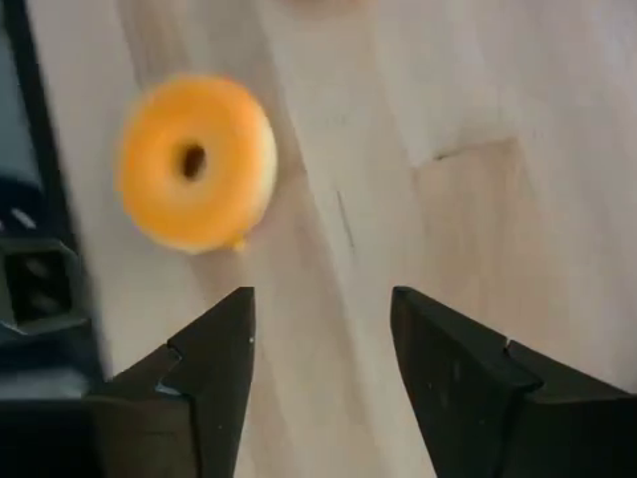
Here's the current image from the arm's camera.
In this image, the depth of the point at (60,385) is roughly 23.9 cm.
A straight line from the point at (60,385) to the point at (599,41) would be 31.1 cm long.
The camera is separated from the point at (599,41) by 17.0 cm.
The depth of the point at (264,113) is 20.8 cm.
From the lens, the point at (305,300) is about 20.1 cm away.
